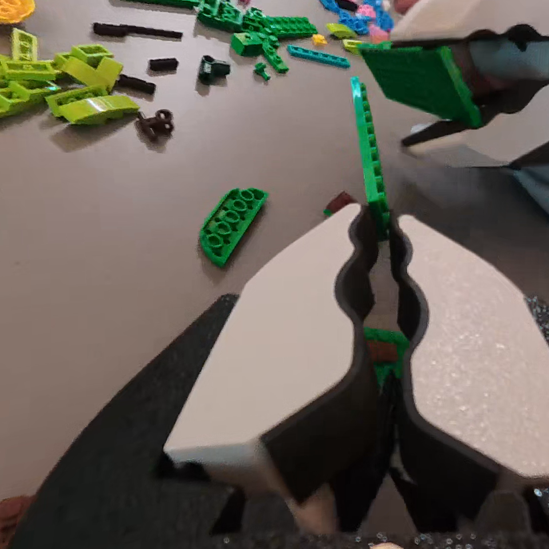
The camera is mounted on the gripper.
The spot at (303, 332): less than 16 cm from camera? Answer yes or no.
yes
If you measured straight from the spot at (229, 345) to the spot at (303, 332) with a ruler, what would you get in centimetres? Number only.
1.3
The spot at (176, 294) to the green plate assembly near (418, 80), how far in centimetres? Number only.
12.3
Can you tell how far the desk near (11, 299) is from the camera in centimetres? Number only.
16.4
Distance of the green plate assembly near (418, 80) from the lens in centimetres? Number only.
16.9
What distance is the spot at (96, 172) from the camera at in centimetres? Number only.
20.1
